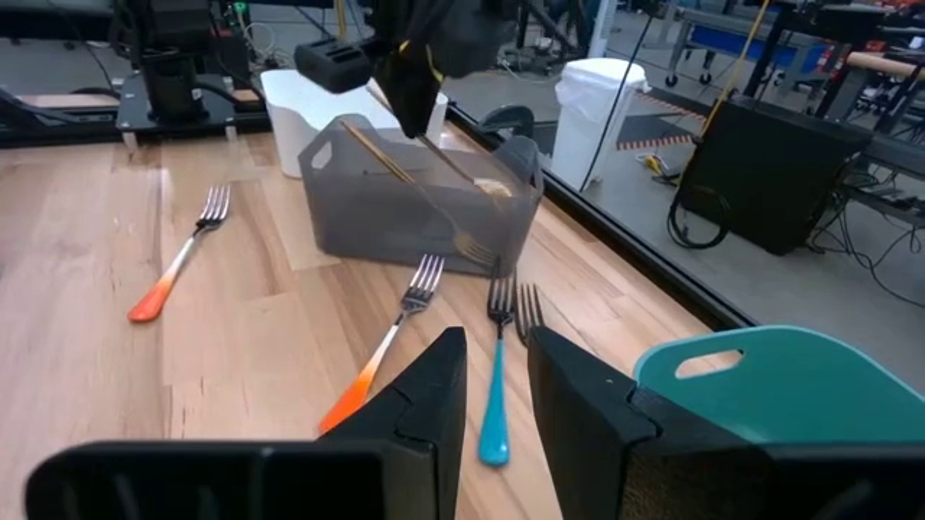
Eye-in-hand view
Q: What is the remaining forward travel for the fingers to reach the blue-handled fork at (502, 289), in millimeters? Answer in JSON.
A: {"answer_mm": 262}
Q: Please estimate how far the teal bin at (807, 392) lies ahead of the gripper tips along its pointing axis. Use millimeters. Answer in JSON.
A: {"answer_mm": 128}
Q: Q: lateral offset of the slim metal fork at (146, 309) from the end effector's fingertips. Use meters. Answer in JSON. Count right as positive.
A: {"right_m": -0.230}
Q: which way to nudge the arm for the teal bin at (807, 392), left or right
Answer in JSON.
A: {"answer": "right"}
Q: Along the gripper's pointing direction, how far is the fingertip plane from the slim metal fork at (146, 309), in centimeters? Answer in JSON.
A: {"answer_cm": 19.6}
